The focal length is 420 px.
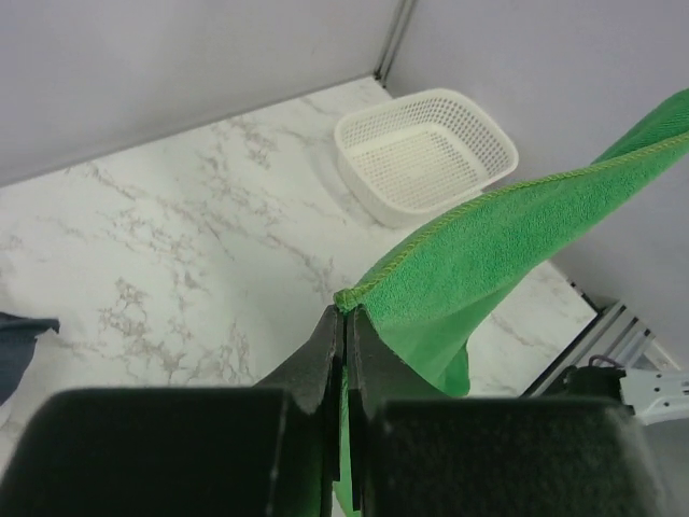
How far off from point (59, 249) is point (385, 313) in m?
0.61

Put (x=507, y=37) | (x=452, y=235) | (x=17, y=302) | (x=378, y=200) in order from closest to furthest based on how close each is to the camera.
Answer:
(x=452, y=235)
(x=17, y=302)
(x=378, y=200)
(x=507, y=37)

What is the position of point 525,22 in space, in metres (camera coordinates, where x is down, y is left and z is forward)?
(-0.416, -0.306, 0.728)

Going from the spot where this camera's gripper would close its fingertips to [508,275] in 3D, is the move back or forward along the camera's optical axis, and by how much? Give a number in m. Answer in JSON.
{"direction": "forward", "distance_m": 0.045}

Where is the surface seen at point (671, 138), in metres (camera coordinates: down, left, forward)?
(-0.058, -0.152, 0.198)

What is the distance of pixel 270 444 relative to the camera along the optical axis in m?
0.03

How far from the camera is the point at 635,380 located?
52.6 centimetres

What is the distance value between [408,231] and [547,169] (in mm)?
309

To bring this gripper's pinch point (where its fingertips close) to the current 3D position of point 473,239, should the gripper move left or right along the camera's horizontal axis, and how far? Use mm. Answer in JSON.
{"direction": "right", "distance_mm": 55}

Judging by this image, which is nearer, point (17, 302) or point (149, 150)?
point (17, 302)

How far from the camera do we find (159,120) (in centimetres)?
72.4

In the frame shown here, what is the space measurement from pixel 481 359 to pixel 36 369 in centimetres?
62.4

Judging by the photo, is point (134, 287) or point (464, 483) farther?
point (134, 287)

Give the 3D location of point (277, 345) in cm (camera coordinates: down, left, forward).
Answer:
(12.2, 10.5, 60.6)

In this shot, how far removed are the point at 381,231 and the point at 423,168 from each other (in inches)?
7.64

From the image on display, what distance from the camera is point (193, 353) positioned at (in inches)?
22.48

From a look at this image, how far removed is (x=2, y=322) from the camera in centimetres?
43.2

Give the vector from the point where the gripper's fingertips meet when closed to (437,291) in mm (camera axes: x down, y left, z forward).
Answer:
(-6, -38, 27)

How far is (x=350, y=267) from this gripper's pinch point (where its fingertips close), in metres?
0.55

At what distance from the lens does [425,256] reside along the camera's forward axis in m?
0.17

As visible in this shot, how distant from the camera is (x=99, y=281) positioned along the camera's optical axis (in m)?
0.59

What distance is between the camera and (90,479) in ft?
0.10

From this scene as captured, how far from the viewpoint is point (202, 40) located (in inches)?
25.92

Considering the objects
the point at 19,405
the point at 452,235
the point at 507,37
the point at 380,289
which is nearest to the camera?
the point at 380,289

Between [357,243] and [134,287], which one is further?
[357,243]

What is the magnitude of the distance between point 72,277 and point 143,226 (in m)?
0.12

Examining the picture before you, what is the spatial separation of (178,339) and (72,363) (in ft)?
0.41
